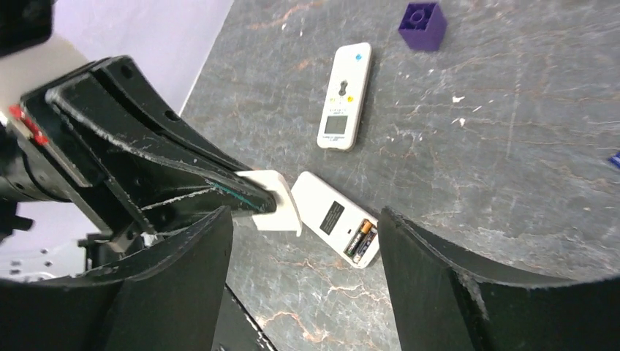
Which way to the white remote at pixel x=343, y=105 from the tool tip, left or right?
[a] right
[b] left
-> [a] right
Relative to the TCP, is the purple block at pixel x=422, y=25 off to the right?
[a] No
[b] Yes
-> [b] Yes
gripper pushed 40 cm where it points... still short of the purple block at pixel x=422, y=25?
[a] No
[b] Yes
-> [a] No
